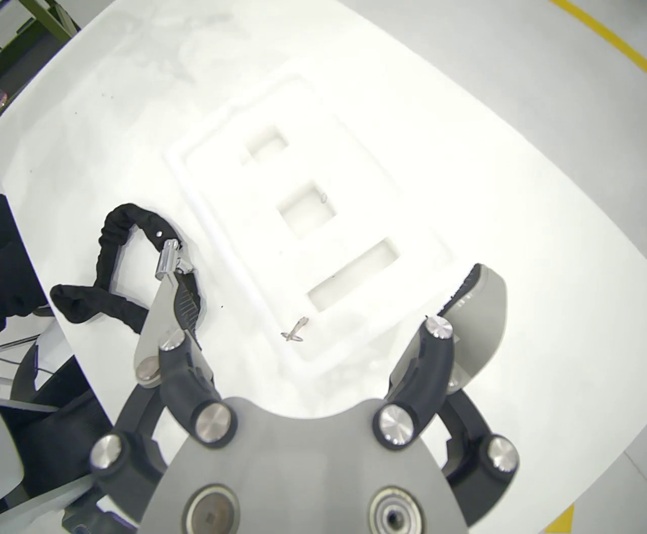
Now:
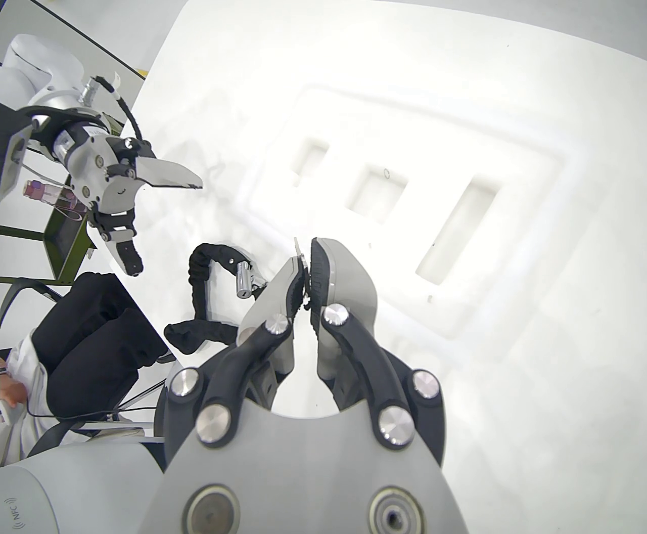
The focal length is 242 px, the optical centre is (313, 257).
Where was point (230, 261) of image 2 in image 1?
[158, 233]
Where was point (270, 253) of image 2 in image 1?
[203, 238]
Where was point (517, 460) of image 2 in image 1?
hidden
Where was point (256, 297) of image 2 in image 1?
[178, 283]
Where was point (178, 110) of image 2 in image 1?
[148, 43]
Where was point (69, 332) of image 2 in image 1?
out of view
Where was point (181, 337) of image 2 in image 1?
[70, 302]
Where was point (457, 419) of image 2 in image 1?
hidden
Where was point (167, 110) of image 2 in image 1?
[135, 37]
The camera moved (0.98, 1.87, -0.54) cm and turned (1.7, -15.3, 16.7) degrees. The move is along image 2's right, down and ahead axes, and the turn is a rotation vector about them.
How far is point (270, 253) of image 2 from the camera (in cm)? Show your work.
Same point in image 1: (203, 238)
Lens distortion: small
With the camera's turn undone = (203, 238) rotated by (-1.7, 15.3, -16.7) degrees = (274, 267)
Shift in y = 267 - 253 = 14 px
Pixels from centre = 267 - 257 = 10 px
Depth = (focal length × move down - pixels from centre × move ahead) / shift = (242 × 1.87 - 10 × (-0.54)) / 14 = (452.54 - (-5.4)) / 14 = 457.94 / 14 = 32.7 cm
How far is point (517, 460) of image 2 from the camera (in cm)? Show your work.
Same point in image 1: hidden, so can't triangulate
Estimated depth ≈ 19.4 cm
